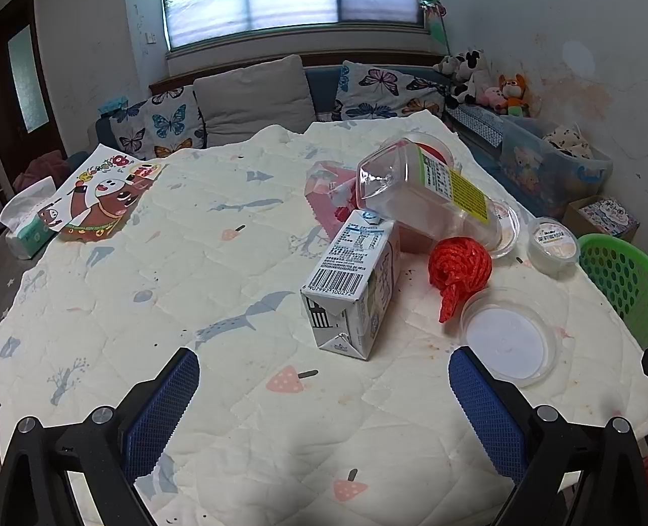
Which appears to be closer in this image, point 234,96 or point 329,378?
point 329,378

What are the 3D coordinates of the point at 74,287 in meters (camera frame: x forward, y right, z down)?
(0.309, -0.327, 0.032)

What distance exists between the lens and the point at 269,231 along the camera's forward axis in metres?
0.359

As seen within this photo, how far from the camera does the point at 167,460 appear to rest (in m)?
0.163

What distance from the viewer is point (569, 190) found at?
0.778 metres

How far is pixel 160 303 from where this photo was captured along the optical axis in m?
0.282

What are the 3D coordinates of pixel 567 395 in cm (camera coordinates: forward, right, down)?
(17.3, 19.4, 10.5)

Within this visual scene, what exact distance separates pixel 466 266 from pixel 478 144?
4.673ft

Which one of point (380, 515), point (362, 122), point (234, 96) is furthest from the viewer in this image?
point (234, 96)

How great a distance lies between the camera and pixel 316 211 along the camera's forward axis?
293mm

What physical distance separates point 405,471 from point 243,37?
2.508m

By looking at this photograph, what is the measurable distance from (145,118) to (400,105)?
1.373 metres

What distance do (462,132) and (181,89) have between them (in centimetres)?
154.1

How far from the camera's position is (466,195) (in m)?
0.225

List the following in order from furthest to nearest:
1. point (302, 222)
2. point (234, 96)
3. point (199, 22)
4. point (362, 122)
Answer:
point (199, 22)
point (234, 96)
point (362, 122)
point (302, 222)

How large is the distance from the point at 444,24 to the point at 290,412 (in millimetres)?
2193

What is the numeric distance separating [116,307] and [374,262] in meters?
0.275

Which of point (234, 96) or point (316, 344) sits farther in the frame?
point (234, 96)

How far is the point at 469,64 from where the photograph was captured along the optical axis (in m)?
1.290

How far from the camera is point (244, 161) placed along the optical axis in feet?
1.732

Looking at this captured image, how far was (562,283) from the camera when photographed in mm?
262

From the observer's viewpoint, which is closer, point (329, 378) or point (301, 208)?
point (329, 378)

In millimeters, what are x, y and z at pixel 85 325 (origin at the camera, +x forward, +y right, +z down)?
(261, -261, 69)
